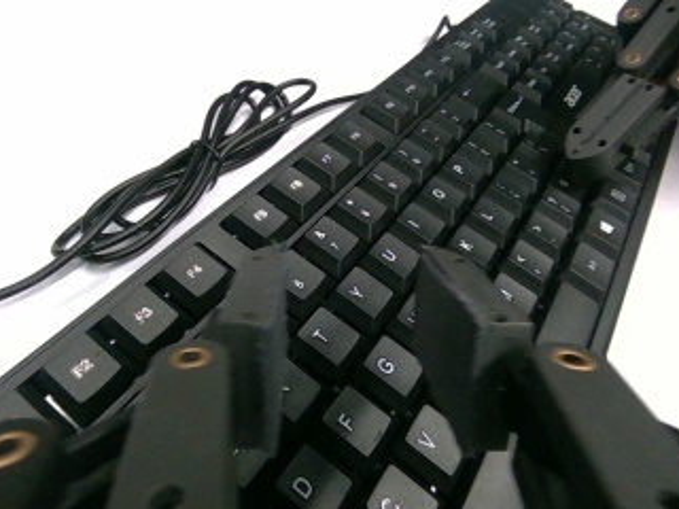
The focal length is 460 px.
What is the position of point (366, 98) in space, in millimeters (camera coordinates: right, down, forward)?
(11, -68, 202)

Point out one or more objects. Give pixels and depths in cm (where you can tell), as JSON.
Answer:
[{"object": "coiled cable", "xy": [181, 181]}, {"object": "keyboard", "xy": [455, 168], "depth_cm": 18.3}]

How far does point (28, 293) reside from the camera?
0.136m

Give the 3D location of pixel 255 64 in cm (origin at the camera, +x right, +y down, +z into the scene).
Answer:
(-4.3, -9.7, 23.2)

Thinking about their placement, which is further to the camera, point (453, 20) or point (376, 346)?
point (453, 20)

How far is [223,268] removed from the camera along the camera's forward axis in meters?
0.131

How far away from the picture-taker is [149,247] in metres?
0.154

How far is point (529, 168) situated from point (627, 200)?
1.72 inches

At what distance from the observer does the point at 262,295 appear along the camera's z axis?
0.079 metres

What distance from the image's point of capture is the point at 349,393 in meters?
0.119

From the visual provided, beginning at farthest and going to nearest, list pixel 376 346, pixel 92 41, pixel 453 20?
pixel 453 20 → pixel 92 41 → pixel 376 346

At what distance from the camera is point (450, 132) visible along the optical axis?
196 millimetres

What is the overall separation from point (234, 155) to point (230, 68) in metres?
0.070

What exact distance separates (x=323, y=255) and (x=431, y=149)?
75mm

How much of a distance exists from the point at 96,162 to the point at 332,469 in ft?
0.468

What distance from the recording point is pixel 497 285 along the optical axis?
153mm

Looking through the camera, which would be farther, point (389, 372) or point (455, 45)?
point (455, 45)

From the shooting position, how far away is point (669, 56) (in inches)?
7.76
